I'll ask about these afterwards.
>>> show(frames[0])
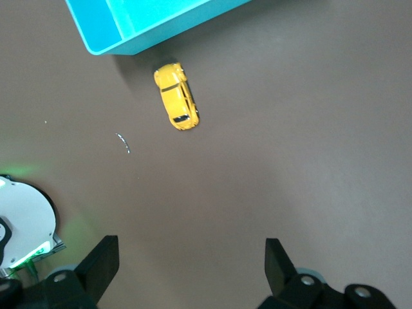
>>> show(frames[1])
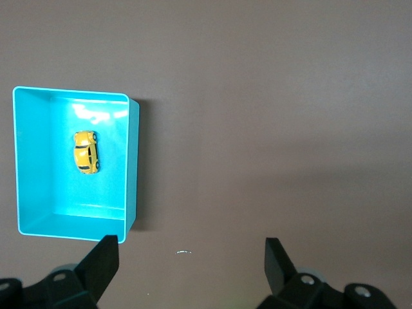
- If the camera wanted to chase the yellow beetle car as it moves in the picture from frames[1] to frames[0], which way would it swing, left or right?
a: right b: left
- a
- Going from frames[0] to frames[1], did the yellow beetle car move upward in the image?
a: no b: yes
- a
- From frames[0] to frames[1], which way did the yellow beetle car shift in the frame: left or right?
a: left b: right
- a
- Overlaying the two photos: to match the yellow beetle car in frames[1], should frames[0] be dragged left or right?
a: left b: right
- a
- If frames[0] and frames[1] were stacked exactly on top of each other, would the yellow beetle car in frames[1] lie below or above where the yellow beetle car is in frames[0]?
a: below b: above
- a
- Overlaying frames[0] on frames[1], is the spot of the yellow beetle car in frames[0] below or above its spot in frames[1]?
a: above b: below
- a
